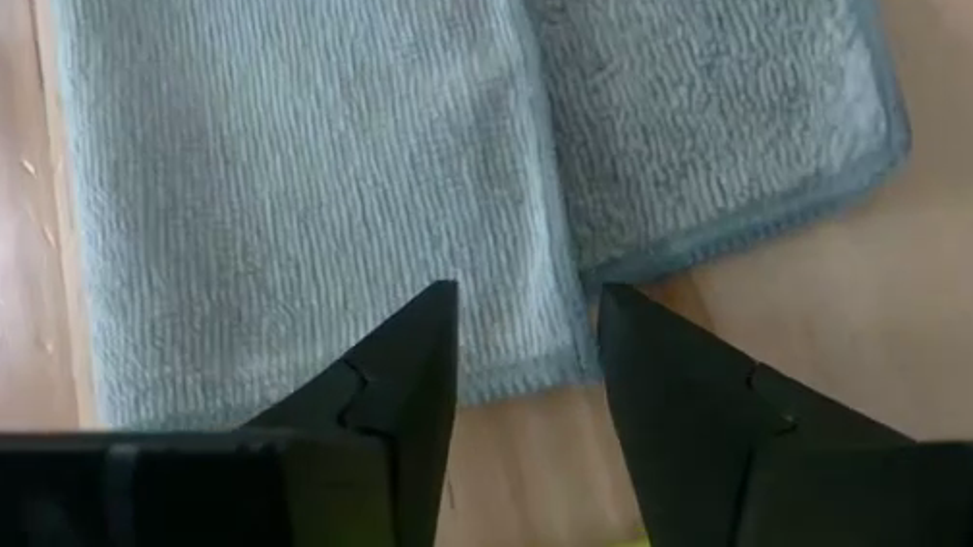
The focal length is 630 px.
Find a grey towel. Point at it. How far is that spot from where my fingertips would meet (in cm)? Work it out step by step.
Where the fingertips would meet: at (541, 313), depth ≈ 11.0 cm
Grey towel: at (305, 47), depth ≈ 14.8 cm
Forward = object depth − fingertip depth = 14.8 − 11.0 = 3.8 cm
Right of the fingertips ≈ -5.2 cm
Down from the fingertips ≈ -5.6 cm
Distance = √(forward² + right² + down²) = √(3.8² + (-5.2)² + (-5.6)²) = 8.5 cm
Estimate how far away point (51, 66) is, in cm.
16.2
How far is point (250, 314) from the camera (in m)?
0.141
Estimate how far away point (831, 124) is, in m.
0.122
